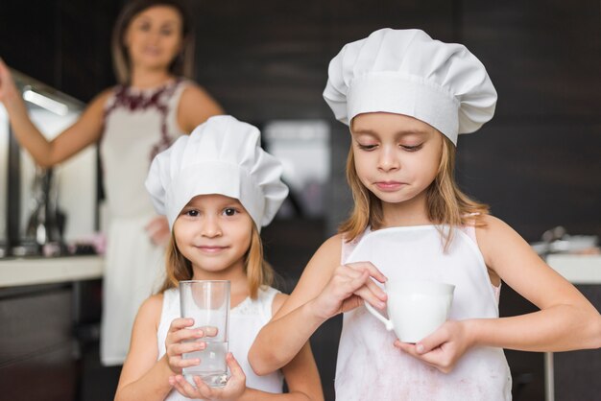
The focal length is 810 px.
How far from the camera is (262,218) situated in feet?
5.44

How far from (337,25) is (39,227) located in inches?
74.9

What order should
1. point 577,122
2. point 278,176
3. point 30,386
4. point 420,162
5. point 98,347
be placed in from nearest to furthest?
point 420,162
point 278,176
point 30,386
point 98,347
point 577,122

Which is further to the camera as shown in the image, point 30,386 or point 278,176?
point 30,386

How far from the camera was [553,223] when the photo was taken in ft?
13.2

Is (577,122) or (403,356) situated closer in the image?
(403,356)

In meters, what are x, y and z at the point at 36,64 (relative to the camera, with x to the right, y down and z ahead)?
(-1.01, -0.52, 3.07)

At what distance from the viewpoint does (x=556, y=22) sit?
13.3ft

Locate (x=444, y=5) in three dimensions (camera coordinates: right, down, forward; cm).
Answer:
(74, -100, 415)

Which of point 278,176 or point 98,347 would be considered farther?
point 98,347

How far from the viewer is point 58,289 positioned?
2486mm

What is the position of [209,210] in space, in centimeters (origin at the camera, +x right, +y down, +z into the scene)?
(-17, 2, 155)

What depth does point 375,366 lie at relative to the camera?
135 cm

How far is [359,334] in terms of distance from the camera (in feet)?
4.53

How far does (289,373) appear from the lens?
149 cm

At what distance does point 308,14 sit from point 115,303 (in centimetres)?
231

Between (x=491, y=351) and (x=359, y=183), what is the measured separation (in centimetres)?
36

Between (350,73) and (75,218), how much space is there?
2846 mm

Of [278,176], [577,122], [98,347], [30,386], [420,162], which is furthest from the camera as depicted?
[577,122]

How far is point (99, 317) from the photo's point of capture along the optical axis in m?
2.80

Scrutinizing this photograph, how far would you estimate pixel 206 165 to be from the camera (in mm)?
1521

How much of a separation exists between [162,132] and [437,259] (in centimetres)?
122

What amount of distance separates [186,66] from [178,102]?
227mm
